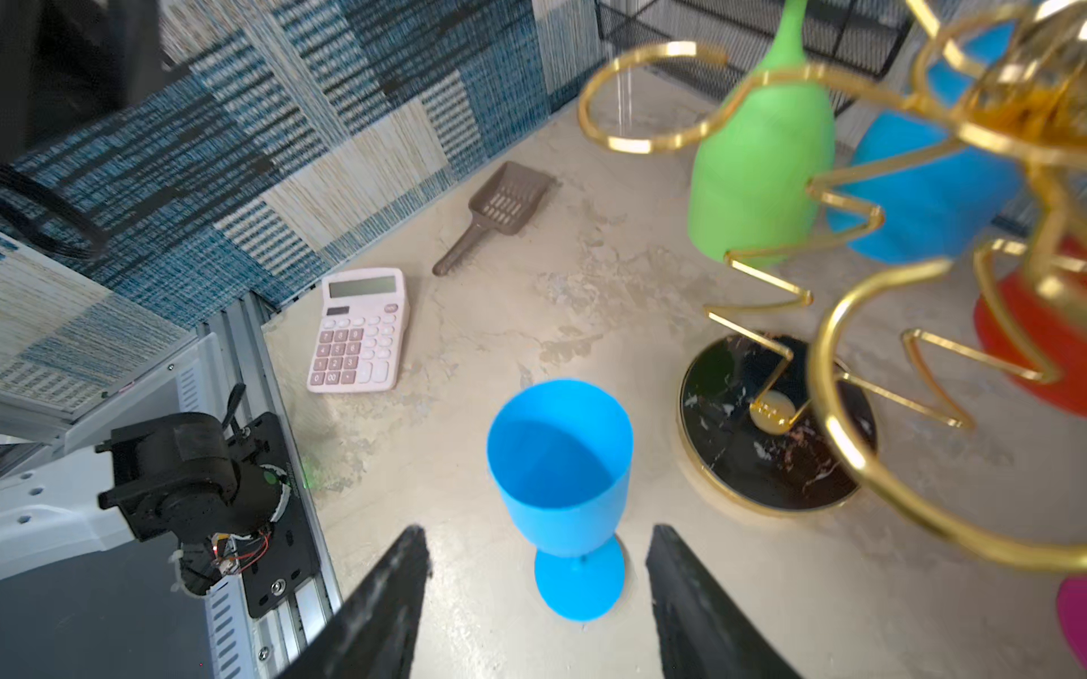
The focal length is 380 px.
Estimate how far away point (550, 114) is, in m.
0.701
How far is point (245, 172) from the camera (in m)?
0.495
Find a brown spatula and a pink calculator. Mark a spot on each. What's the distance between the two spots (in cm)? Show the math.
Brown spatula: pixel (504, 203), depth ≈ 54.3 cm
Pink calculator: pixel (364, 312), depth ≈ 48.3 cm
Offset across the image ≈ 22.6 cm
Depth offset = 54.3 − 48.3 = 6.0 cm
Straight-line distance = √(offset across the image² + depth offset²) = √(22.6² + 6.0²) = 23.4 cm
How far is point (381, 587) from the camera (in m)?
0.073
